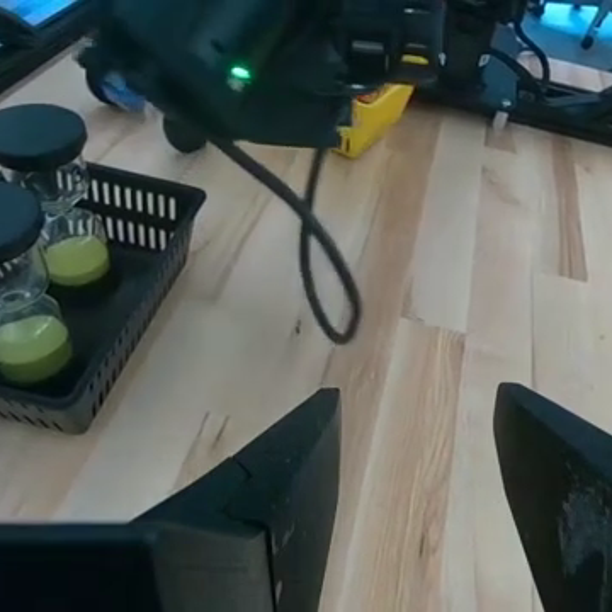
three-part end effector move to the yellow bin @ column 379, row 107 = left by 7 mm, up by 58 mm and forward by 381 mm
